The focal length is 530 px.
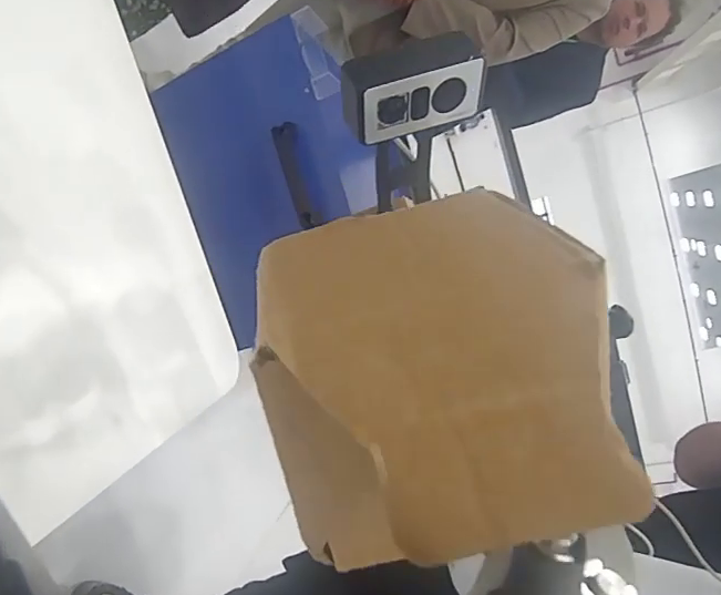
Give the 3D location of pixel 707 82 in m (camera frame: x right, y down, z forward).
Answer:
(3.850, -2.386, 6.728)

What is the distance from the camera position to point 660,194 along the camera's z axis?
6.651m

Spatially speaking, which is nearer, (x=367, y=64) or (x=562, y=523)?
(x=562, y=523)

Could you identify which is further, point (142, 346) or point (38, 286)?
point (142, 346)

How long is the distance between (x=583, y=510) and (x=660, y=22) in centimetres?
228.1

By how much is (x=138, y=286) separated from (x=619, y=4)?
202.2 centimetres

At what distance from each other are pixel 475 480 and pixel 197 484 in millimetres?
1606

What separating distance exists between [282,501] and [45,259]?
1779 millimetres

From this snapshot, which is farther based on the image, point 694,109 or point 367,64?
point 694,109

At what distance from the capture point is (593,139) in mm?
6897

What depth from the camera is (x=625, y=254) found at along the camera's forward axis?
261.03 inches

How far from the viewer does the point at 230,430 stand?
1.774 meters

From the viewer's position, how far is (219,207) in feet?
2.414

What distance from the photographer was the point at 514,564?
81 millimetres

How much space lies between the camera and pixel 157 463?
1.382 m

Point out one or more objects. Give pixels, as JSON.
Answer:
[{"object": "carton", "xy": [445, 391]}]

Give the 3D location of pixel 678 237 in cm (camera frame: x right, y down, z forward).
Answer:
(349.4, -64.1, 657.1)

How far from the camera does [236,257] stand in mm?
734
